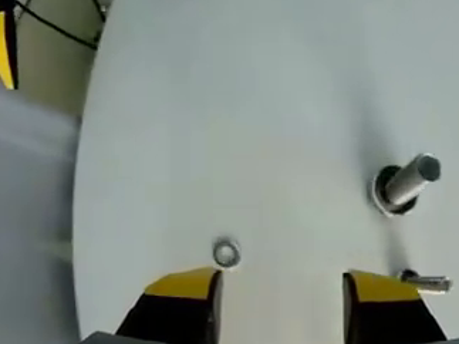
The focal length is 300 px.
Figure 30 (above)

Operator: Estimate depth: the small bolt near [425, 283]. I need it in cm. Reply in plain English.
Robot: Depth: 14.1 centimeters.
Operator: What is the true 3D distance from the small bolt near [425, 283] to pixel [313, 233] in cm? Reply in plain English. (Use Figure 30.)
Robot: Around 8.4 centimeters.
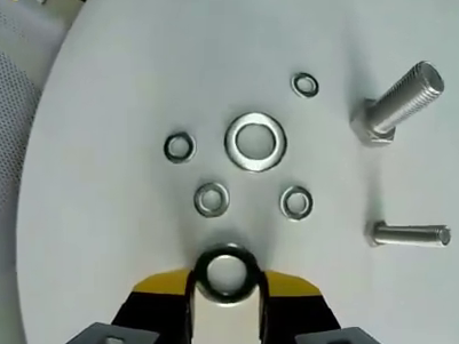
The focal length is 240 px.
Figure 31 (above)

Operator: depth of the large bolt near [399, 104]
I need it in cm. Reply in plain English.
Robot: Somewhere near 10.0 centimeters.
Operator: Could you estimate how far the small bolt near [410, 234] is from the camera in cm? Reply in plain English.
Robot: Approximately 9.0 centimeters.
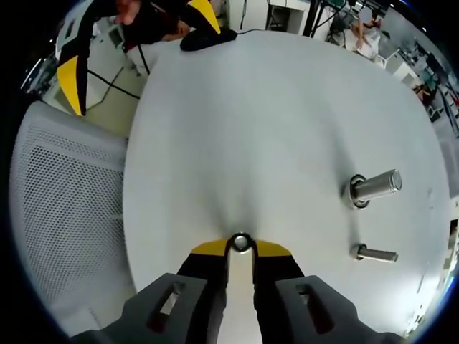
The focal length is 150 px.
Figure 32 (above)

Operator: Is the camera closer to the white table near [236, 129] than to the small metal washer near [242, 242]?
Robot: nope
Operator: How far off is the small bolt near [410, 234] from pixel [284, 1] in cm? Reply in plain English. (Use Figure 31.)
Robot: Just about 19.5 centimeters.
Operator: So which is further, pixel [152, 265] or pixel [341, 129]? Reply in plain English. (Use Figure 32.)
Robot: I'd go with pixel [341, 129].
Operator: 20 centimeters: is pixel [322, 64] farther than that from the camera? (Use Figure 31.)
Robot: nope
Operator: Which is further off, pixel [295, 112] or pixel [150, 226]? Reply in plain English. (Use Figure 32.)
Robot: The more distant is pixel [295, 112].
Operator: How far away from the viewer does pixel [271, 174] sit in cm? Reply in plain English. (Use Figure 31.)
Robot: It's about 13.7 centimeters away.
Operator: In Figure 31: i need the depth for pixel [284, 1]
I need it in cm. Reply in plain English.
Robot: Roughly 16.7 centimeters from the viewpoint.
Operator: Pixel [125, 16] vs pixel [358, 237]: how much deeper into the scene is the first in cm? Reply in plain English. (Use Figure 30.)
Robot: 10.4 centimeters more distance.
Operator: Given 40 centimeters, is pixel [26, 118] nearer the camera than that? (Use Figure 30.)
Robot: yep
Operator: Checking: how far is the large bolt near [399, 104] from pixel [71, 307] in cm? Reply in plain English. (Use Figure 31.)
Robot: They're about 23.1 centimeters apart.
